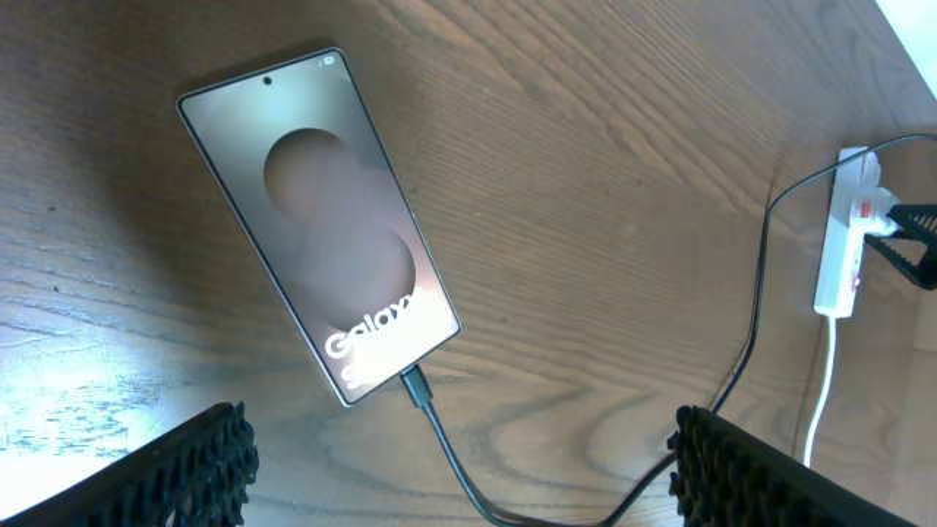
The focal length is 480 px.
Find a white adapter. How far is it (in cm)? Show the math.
Pixel: (864, 202)
Edge pixels: (847, 317), (873, 154)
Span in pixels = √((873 - 847)² + (317 - 154)²) = 165 px
Real span ≈ 20.3 cm
Distance = focal length × real span / span in pixels = 480 × 20.3 / 165 = 59.1 cm
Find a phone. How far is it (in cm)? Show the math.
Pixel: (278, 123)
Edge pixels: (254, 72), (416, 361)
Span in pixels = √((416 - 254)² + (361 - 72)²) = 331 px
Real span ≈ 16.1 cm
Distance = focal length × real span / span in pixels = 480 × 16.1 / 331 = 23.3 cm
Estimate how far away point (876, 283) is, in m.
0.70
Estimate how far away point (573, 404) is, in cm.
35.1
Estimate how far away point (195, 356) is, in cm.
21.0
